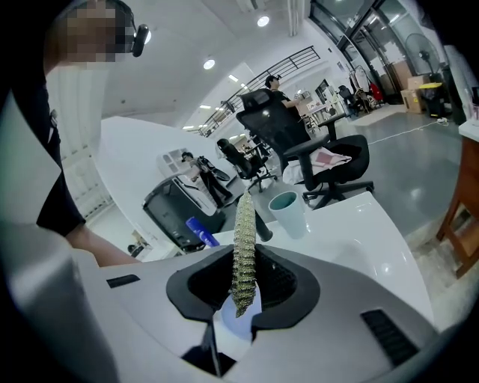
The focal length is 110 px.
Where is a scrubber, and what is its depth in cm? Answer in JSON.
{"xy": [244, 240], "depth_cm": 8.6}
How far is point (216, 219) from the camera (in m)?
1.674
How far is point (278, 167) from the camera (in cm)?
252.5
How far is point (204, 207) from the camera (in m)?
1.597
